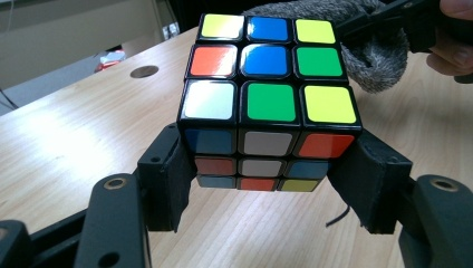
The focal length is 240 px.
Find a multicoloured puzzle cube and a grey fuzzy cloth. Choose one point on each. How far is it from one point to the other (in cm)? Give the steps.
Multicoloured puzzle cube: pixel (268, 117), depth ≈ 8.0 cm
Grey fuzzy cloth: pixel (375, 58), depth ≈ 19.5 cm
Gap across the image ≈ 11.7 cm
Depth gap = 19.5 − 8.0 = 11.5 cm
Total distance = √(gap across the image² + depth gap²) = √(11.7² + 11.5²) = 16.4 cm
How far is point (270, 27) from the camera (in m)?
0.098
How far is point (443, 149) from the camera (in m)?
0.225
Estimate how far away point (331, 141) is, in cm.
8.3
